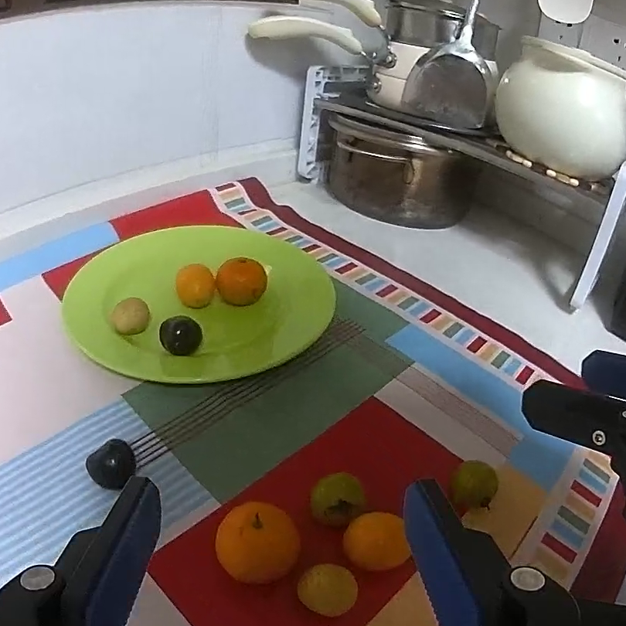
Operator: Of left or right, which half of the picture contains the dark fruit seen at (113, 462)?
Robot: Left.
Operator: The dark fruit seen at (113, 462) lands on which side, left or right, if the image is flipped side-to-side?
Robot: Right.
